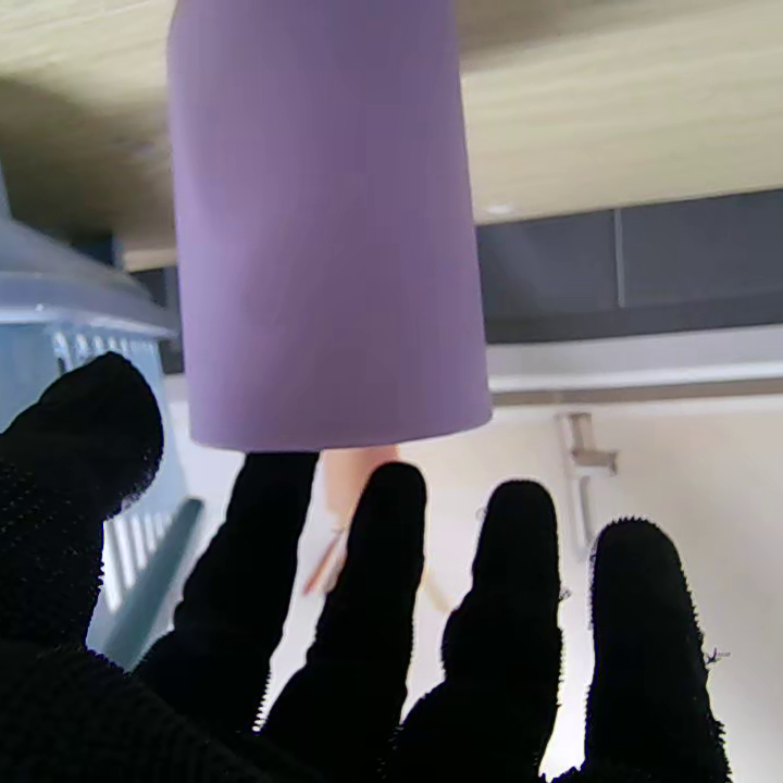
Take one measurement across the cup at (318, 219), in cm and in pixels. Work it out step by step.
True span ≈ 6.1 cm
Opposite edges: (177, 230), (472, 209)
Apparent span = √((472 - 177)² + (230 - 209)²) = 296 px
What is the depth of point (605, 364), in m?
0.443
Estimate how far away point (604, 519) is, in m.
0.433
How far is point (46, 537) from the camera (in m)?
0.067
